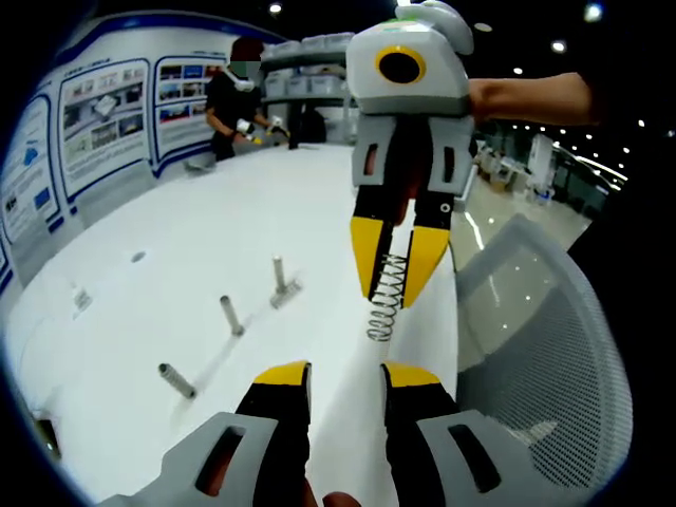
Work out how far the spot at (452,153) is from the camera's viewpoint. Answer in a sentence.
It's 4.5in away.

Work out how far the spot at (526,279) is from the camera's viewpoint. Answer in a sentence.
It's 9.0in away.

Work out how far the spot at (198,373) is from the camera's viewpoint. Answer in a sentence.
It's 7.4in away.

Work out how far the spot at (213,239) is from the camera's viewpoint. Answer in a sentence.
It's 16.0in away.

Work out how far the spot at (324,108) is from the camera's viewpoint. Answer in a sentence.
It's 101.8in away.

Work out how far the spot at (445,184) is from the camera's viewpoint. Answer in a sentence.
It's 4.4in away.

Give the 3D distance separating the spot at (198,373) and the spot at (526,279). Tell me briefly.
About 16.7in, straight-line.

How far off is the spot at (307,198) from whoever took this picture? Tell me briefly.
Depth: 23.7in.

